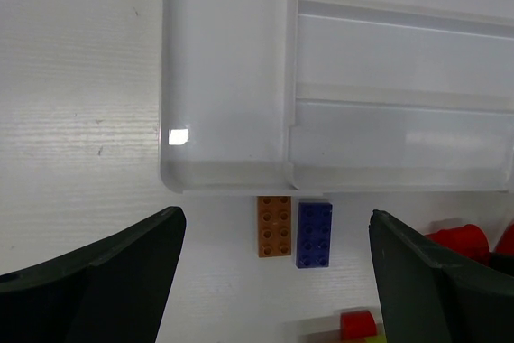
Please say whether the purple lego at pixel 316,216 is narrow enough for gripper fingers that open to 10 millimetres.
Options: Yes | No
No

Would the orange-brown lego at pixel 273,208 be too wide to fit between fingers spread 13 millimetres apart?
Options: No | Yes
Yes

